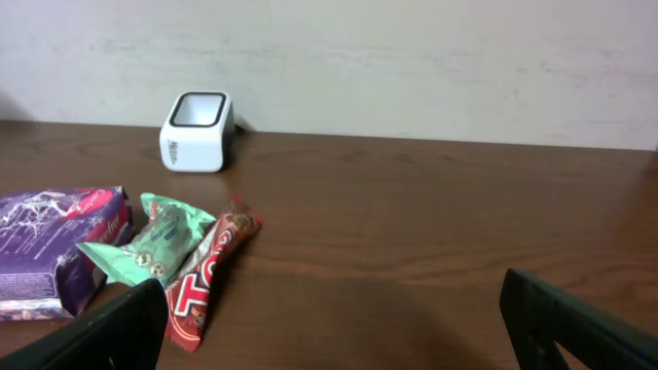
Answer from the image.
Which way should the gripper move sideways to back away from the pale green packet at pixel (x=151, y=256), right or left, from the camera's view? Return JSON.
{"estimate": "right"}
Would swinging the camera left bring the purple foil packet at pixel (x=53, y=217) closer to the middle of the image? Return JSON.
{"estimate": "yes"}
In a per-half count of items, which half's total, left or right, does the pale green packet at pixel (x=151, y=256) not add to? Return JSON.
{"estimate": "right"}
